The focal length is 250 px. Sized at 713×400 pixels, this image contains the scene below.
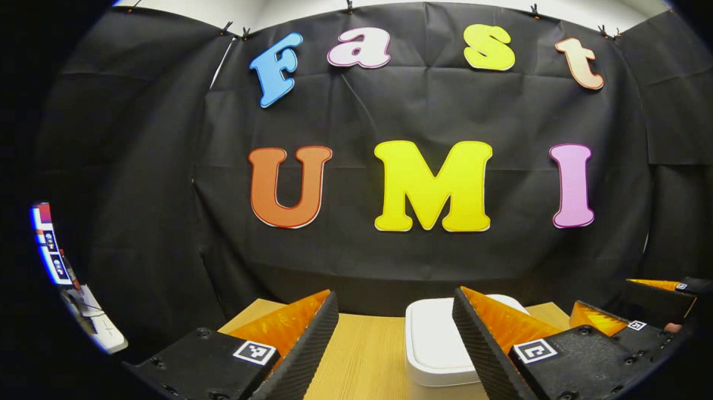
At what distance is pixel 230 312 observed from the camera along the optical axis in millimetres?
769

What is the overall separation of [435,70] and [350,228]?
586 millimetres

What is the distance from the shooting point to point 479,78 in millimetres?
564

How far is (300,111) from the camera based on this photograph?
70.6cm

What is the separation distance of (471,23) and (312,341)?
3.270 ft

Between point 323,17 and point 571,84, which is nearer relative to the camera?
point 571,84

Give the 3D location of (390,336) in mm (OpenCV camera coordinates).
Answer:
(71, 413, 543)

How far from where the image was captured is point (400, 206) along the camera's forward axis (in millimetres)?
632

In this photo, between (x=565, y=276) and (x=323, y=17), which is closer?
(x=565, y=276)

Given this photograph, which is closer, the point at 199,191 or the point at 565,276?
the point at 565,276

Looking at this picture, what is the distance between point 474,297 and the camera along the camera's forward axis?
0.118 metres

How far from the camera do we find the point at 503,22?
531 millimetres

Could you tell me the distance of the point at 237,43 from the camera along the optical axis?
0.736 meters

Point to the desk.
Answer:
[364,384]

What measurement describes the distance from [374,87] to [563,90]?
60.7 centimetres

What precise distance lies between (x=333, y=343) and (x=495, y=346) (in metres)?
0.587

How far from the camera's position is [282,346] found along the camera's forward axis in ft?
0.269

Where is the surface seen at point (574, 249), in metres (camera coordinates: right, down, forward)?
(0.633, 0.180, 0.490)
